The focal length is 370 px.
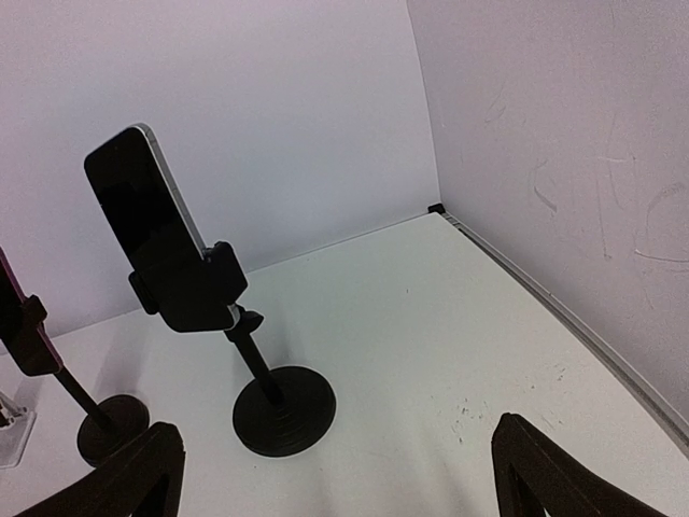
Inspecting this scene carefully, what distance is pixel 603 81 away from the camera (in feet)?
0.814

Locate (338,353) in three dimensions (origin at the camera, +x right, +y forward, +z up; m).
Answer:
(0.002, 0.426, -0.111)

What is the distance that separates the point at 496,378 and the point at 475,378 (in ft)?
0.073

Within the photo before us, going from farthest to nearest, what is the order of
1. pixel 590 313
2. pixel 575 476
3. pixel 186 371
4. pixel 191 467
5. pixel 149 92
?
pixel 149 92 → pixel 186 371 → pixel 590 313 → pixel 191 467 → pixel 575 476

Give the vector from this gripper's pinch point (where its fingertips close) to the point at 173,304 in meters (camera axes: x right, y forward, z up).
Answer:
(-0.116, 0.153, 0.020)

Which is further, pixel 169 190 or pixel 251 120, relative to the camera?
pixel 251 120

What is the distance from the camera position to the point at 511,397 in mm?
310

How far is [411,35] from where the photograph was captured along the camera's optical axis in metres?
0.555

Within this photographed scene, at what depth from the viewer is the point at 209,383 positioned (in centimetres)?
42.9

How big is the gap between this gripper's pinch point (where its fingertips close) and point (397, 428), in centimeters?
25.7

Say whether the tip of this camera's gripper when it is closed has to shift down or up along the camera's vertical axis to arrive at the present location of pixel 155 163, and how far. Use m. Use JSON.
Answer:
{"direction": "up", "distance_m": 0.107}

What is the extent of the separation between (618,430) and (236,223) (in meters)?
0.628

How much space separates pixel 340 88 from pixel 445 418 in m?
0.516

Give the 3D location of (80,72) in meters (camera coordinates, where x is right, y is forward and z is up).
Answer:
(-0.424, 0.456, 0.308)

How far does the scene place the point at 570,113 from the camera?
0.308m

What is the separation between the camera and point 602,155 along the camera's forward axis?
285 mm

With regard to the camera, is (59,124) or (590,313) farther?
(59,124)

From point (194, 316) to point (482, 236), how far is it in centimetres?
48.8

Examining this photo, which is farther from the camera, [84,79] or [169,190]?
[84,79]

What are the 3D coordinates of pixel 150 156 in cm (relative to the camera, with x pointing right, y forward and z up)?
(-10.7, 18.8, 5.8)

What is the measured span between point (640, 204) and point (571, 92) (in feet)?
0.425

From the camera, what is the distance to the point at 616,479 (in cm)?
20.4

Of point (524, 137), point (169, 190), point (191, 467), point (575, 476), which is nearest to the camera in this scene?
point (575, 476)

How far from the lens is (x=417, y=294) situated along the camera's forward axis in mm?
485

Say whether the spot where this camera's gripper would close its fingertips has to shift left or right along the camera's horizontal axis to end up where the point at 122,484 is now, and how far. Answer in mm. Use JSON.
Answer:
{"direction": "left", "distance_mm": 46}

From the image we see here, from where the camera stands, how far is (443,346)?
1.295ft

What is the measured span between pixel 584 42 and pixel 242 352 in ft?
1.398
